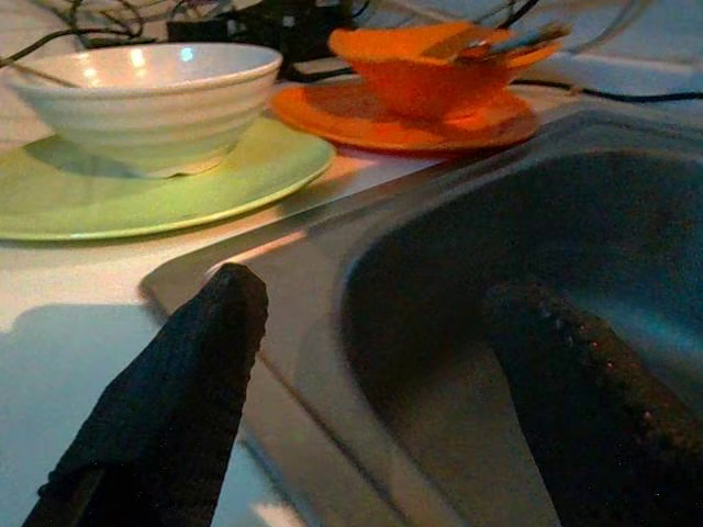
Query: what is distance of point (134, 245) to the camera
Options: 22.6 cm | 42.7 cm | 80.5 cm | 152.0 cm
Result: 22.6 cm
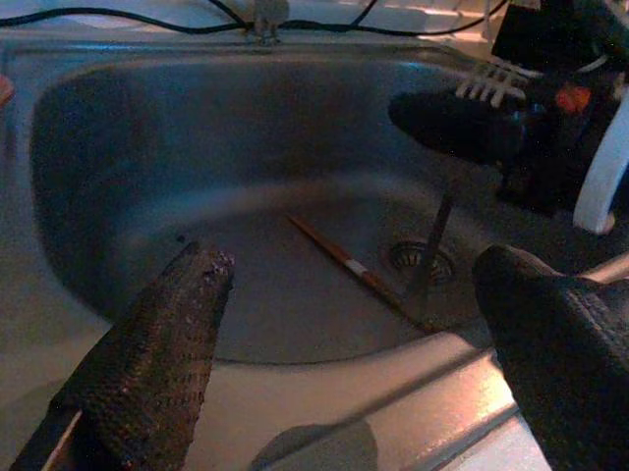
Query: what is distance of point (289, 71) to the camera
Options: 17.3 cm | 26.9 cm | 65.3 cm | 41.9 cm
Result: 41.9 cm
